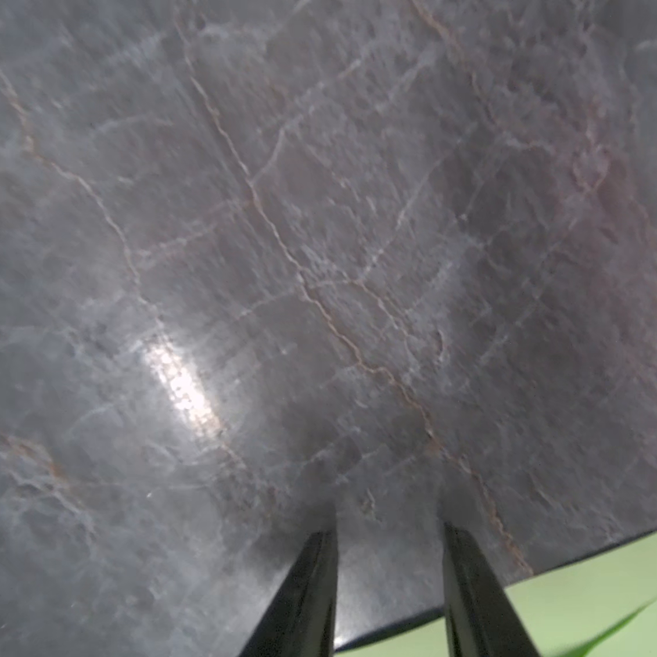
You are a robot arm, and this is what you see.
From the current fingertip position, the light green sheet seen at (584, 599) is reached by moving 0.055 m right, 0.019 m down and 0.002 m forward.
